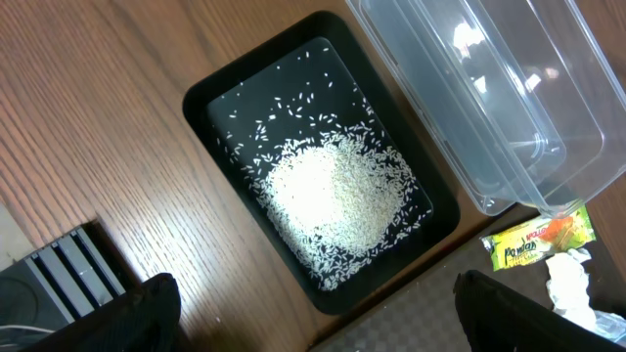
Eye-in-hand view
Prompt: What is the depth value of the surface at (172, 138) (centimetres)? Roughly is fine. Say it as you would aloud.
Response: Thirty-three centimetres

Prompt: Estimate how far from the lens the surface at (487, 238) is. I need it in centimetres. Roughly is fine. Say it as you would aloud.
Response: Thirty-eight centimetres

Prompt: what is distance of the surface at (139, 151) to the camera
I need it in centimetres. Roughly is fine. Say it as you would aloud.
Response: Thirty-three centimetres

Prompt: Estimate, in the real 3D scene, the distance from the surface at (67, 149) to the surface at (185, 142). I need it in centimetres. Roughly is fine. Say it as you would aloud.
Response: Twelve centimetres

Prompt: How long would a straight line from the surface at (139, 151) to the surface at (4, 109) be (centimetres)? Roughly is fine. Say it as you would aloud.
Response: Thirteen centimetres

